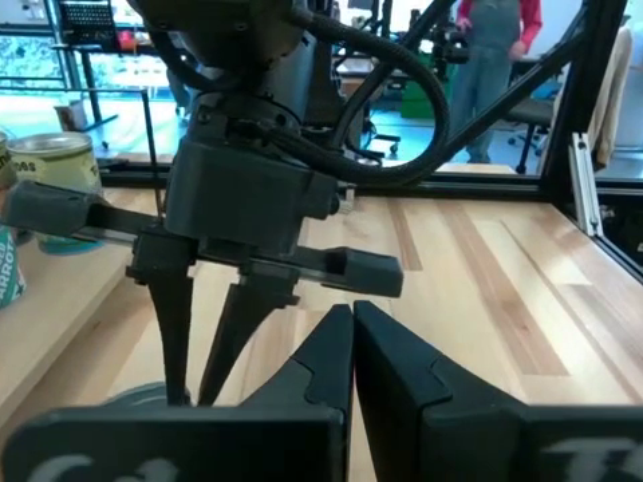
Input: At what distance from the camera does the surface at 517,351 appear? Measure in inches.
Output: 15 in
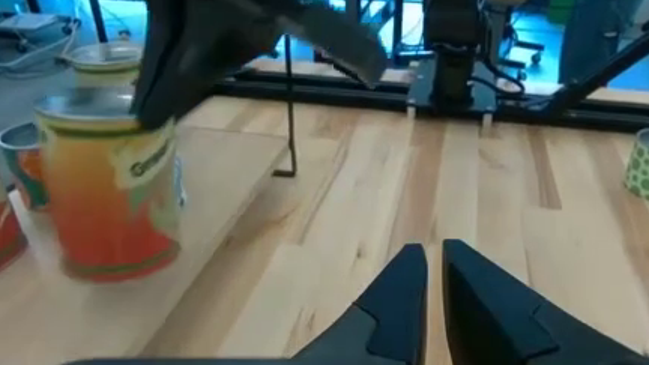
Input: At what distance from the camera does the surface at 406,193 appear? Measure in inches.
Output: 20 in
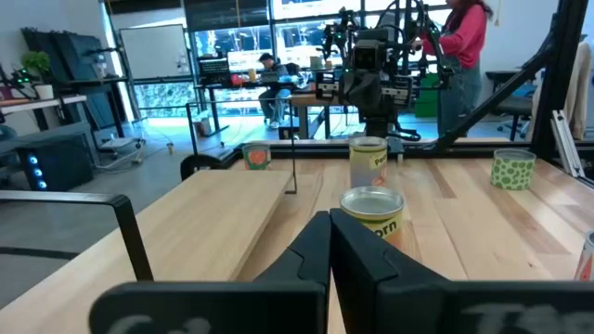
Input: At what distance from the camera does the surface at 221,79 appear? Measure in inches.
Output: 155 in
